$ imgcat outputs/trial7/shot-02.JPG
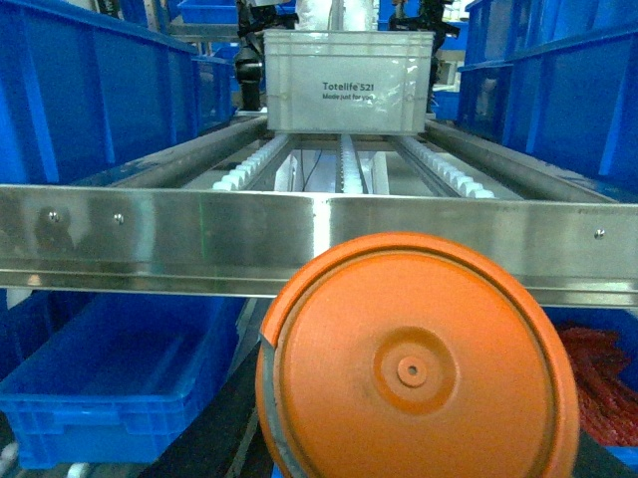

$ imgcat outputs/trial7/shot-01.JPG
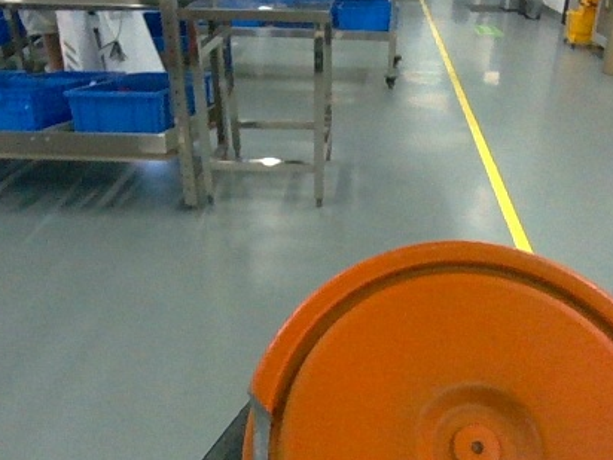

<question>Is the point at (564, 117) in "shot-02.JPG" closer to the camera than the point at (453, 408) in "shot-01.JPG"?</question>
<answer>No.</answer>
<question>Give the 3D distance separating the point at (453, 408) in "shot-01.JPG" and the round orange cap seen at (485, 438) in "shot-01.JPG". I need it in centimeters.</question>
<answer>0.5 cm.</answer>
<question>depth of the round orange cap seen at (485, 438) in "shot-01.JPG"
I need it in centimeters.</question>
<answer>6.4 cm.</answer>
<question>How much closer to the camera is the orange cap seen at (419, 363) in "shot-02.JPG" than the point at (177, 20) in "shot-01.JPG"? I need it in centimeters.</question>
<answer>213.0 cm.</answer>
